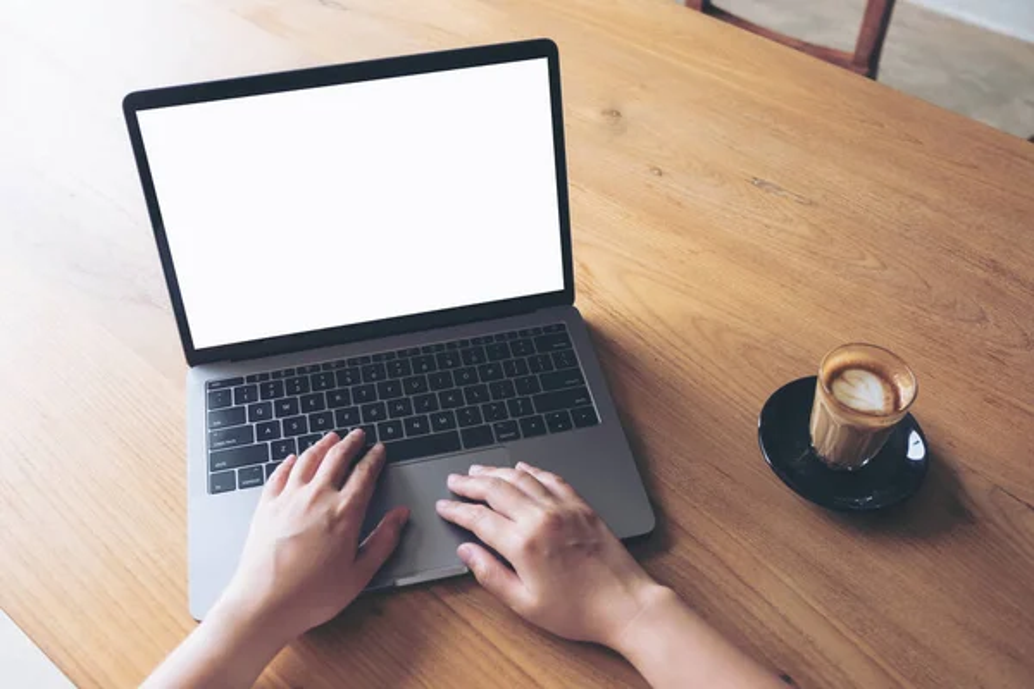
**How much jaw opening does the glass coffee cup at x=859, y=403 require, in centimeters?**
6.1 cm.

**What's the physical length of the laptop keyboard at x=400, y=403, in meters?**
0.270 m.

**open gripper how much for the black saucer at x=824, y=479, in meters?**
0.117 m.

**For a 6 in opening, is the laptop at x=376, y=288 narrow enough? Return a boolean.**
False

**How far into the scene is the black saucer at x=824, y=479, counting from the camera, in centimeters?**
99.6 cm.

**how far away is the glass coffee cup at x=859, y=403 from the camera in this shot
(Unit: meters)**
0.984 m.

